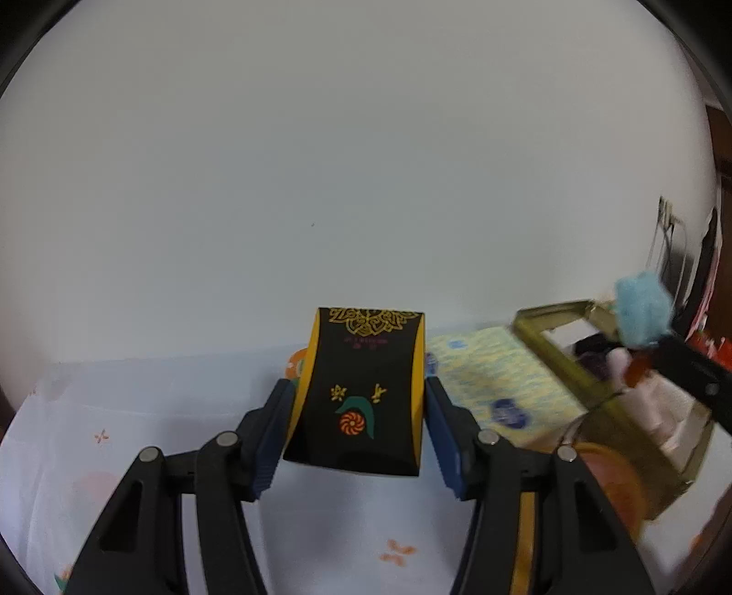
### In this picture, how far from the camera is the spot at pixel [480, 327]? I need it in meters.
0.346

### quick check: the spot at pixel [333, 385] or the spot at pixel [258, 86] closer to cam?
spot at pixel [333, 385]

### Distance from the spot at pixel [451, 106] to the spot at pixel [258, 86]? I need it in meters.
0.187

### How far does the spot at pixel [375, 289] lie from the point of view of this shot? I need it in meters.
0.303

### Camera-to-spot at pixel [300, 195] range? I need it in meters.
0.236

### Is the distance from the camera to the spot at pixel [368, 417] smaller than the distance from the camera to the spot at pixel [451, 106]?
yes

